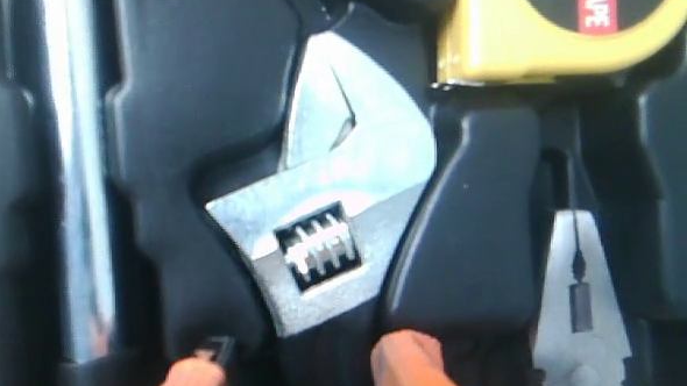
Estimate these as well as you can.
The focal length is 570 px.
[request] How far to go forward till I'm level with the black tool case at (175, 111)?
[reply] 7 mm
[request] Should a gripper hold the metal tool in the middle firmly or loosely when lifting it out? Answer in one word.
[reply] Firmly
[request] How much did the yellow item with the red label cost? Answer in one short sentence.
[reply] I can't tell its price from the photo.
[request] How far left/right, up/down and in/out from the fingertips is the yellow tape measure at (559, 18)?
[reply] right by 49 mm, up by 70 mm and forward by 18 mm
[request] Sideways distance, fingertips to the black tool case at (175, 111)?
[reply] left by 25 mm
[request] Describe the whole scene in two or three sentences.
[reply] Several hand tools sit in a molded black case, with an adjustable wrench in the middle. A yellow tape measure and a pair of pliers are on the right, and a shiny metal bar is on the left. Two orange gripper tips reach in from the bottom edge.
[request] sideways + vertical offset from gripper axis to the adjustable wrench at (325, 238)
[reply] right by 3 mm and up by 29 mm
